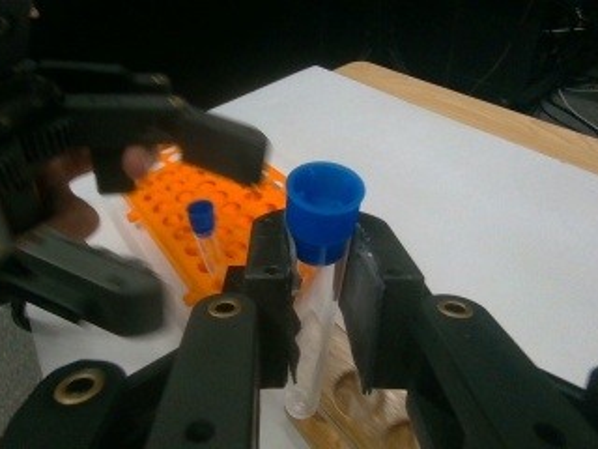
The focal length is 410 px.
What's the camera's distance to pixel (x=230, y=412)? 4.8 cm
Is it pixel (x=324, y=124) or pixel (x=118, y=234) that's farther from the camera? pixel (x=324, y=124)
Which of pixel (x=443, y=313) and pixel (x=350, y=401) is the camera farther from? pixel (x=350, y=401)
Find the distance between pixel (x=133, y=348) and the camera. 30.5 cm
Need depth of pixel (x=240, y=85) from the camera. 122.4 cm
Distance between pixel (x=324, y=124) and pixel (x=230, y=412) please 50.2 cm
